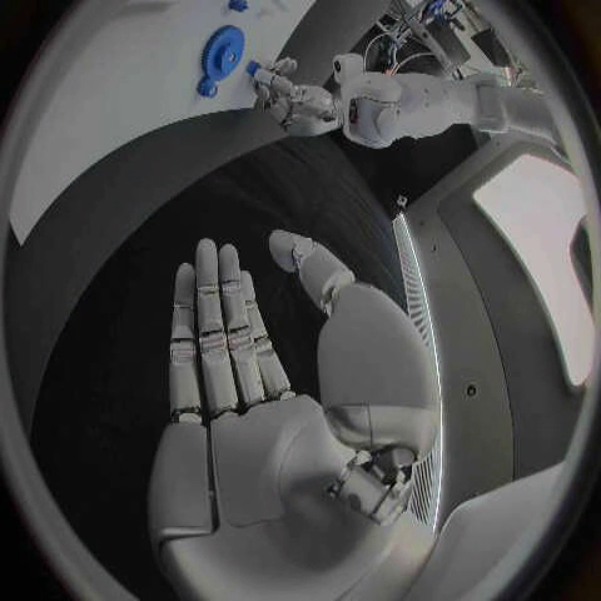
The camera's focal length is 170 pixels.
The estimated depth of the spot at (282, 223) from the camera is 0.951 metres.
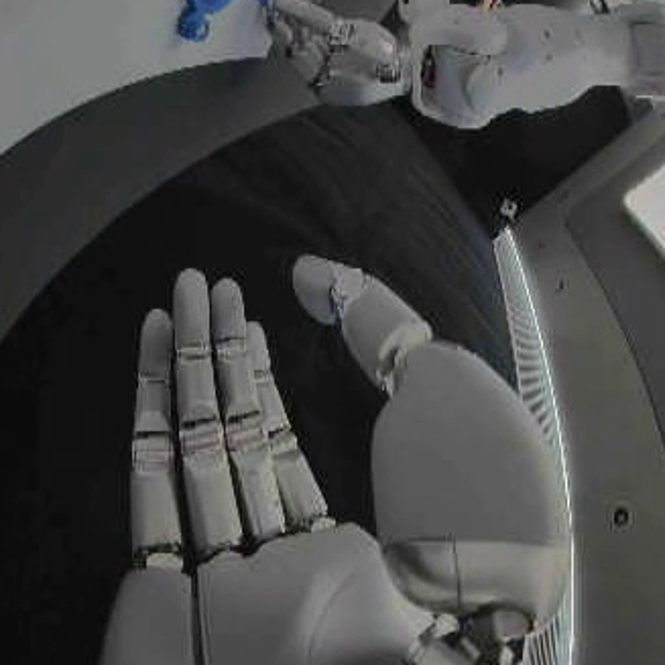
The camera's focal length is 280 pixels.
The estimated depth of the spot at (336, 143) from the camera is 1.361 metres.
